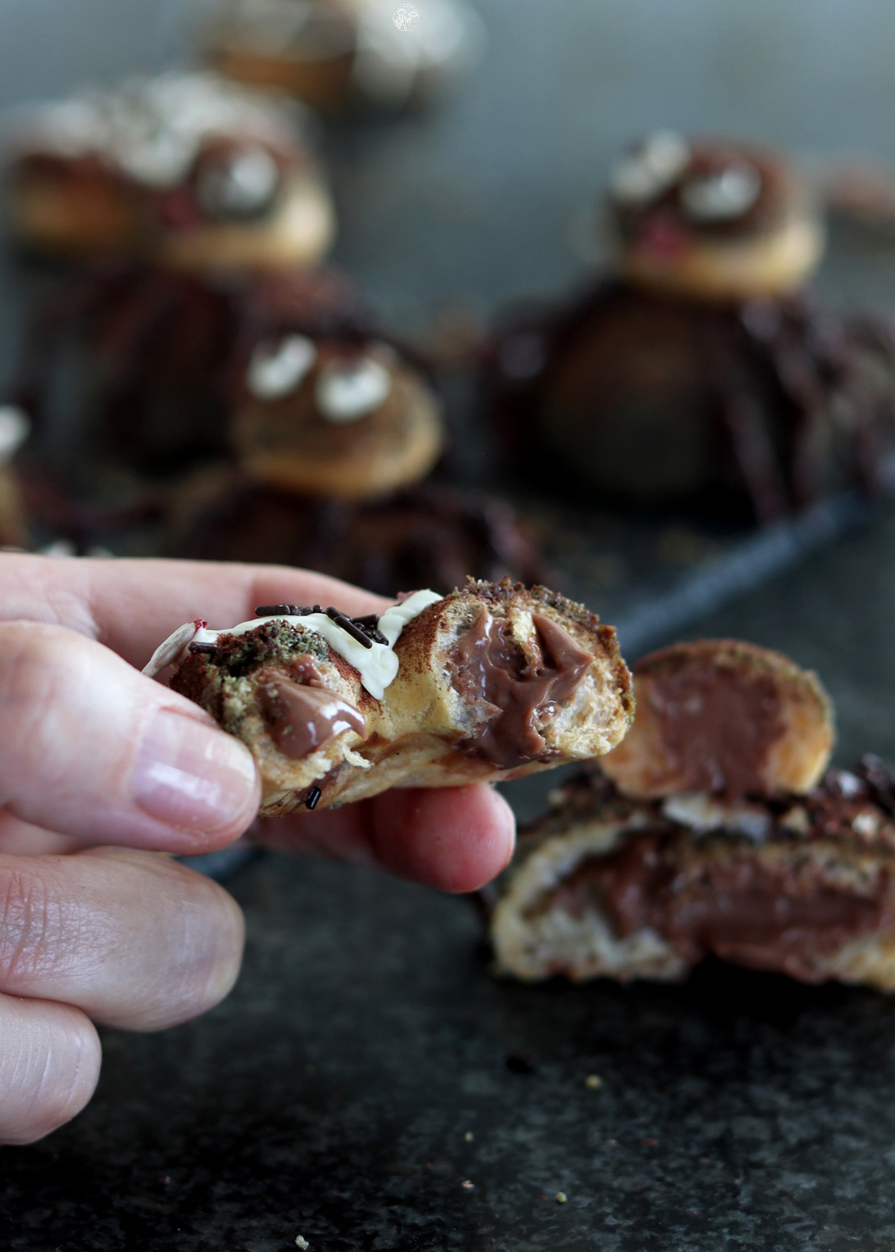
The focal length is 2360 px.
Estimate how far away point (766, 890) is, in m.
0.31
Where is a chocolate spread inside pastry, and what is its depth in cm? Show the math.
Position in the image: (516, 684)
Edge pixels: (498, 764), (534, 614)
Size in pixels = sqrt((534 - 498)^2 + (764 - 614)^2) = 154 px
Physical size ≈ 1.7 cm
Depth = focal length * physical size / size in pixels = 2360 * 1.7 / 154 = 26.1 cm
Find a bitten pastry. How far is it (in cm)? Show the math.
Position in the image: (408, 692)
Edge pixels: (153, 673), (626, 681)
Size in pixels = sqrt((626 - 153)^2 + (681 - 673)^2) = 473 px
Physical size ≈ 5.2 cm
Depth = focal length * physical size / size in pixels = 2360 * 5.2 / 473 = 25.9 cm
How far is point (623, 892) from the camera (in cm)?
31.5
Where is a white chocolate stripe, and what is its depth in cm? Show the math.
Position in the image: (328, 628)
Edge pixels: (153, 654), (438, 599)
Size in pixels = sqrt((438 - 153)^2 + (654 - 599)^2) = 290 px
Physical size ≈ 3.2 cm
Depth = focal length * physical size / size in pixels = 2360 * 3.2 / 290 = 26.0 cm
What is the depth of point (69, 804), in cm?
23.2
